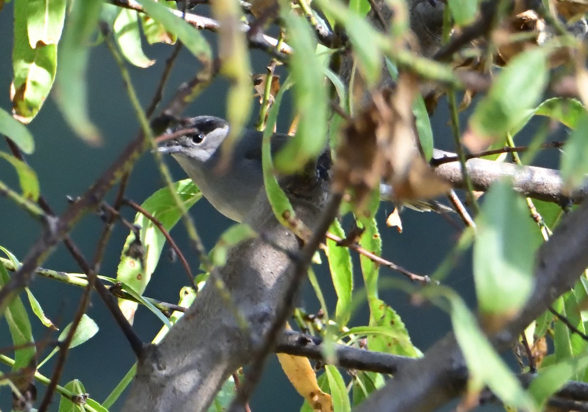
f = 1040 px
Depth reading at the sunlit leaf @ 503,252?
40.4 cm.
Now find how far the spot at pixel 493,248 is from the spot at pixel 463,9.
15.6 cm.
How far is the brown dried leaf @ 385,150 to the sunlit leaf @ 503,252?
6.3 cm.
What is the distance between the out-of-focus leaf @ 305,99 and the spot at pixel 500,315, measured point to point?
11.3 cm.
